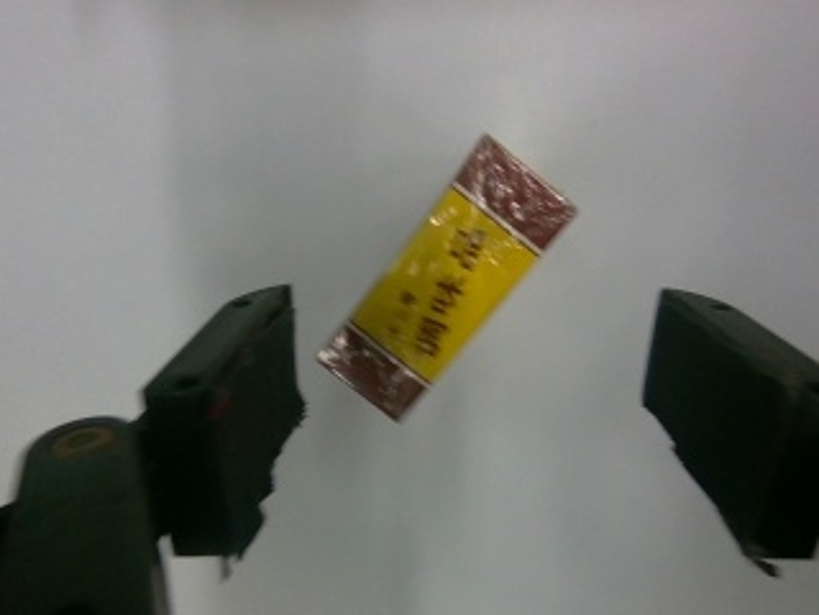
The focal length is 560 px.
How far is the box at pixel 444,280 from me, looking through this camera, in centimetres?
approximately 11.4 centimetres
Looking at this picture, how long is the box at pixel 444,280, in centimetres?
approximately 5.8 centimetres
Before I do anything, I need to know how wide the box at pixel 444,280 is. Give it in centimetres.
approximately 2.2 centimetres
